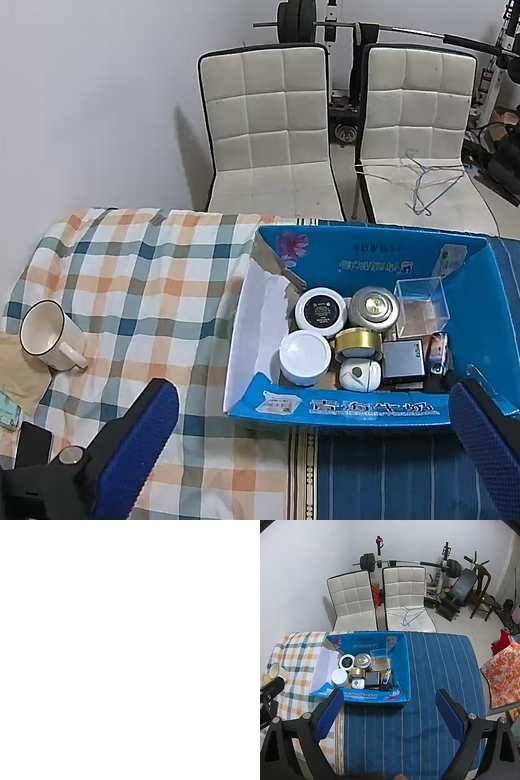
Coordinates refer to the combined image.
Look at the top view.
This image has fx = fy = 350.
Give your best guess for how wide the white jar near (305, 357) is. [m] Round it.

0.07 m

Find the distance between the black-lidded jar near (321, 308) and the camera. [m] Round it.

0.49 m

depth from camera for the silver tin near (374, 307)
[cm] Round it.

47 cm

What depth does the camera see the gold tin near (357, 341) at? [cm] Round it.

45 cm

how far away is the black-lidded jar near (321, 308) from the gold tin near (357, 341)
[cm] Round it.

8 cm

